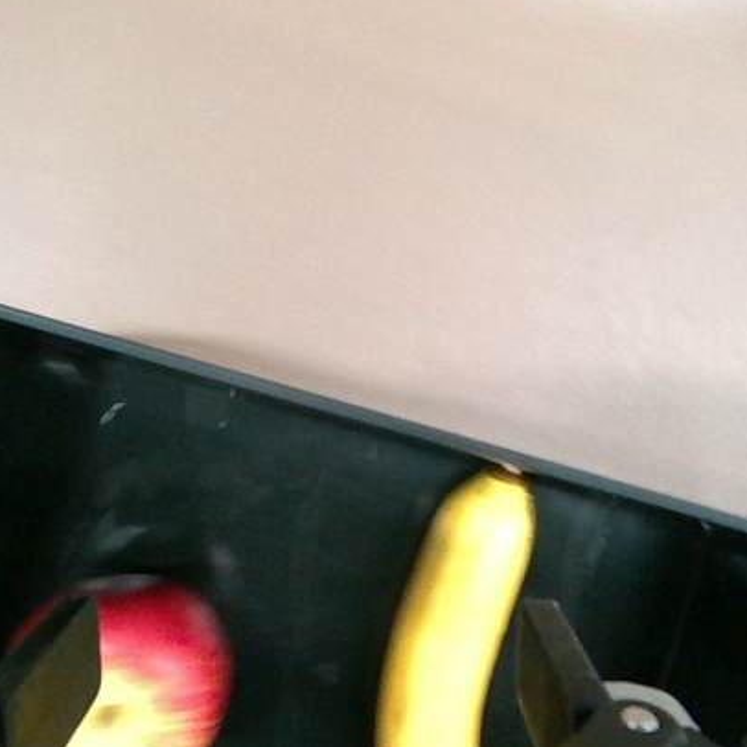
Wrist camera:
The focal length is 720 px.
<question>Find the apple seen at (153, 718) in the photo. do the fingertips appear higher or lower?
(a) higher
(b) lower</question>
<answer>a</answer>
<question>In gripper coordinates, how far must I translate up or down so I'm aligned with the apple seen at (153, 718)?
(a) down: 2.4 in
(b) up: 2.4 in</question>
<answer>a</answer>
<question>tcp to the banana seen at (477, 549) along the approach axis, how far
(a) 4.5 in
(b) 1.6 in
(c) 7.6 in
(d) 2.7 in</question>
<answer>a</answer>
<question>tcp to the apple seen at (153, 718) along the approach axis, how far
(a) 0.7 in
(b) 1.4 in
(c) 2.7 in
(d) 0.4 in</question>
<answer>c</answer>
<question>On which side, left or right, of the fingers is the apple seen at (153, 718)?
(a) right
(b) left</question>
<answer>b</answer>
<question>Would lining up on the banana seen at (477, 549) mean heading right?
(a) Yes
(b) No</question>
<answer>a</answer>
